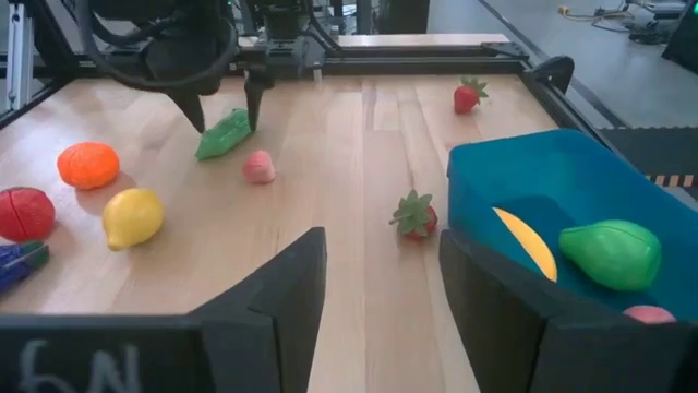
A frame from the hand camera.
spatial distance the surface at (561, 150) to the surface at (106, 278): 39.8 cm.
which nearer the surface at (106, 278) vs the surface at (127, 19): The surface at (127, 19).
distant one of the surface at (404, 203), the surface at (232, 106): The surface at (232, 106).
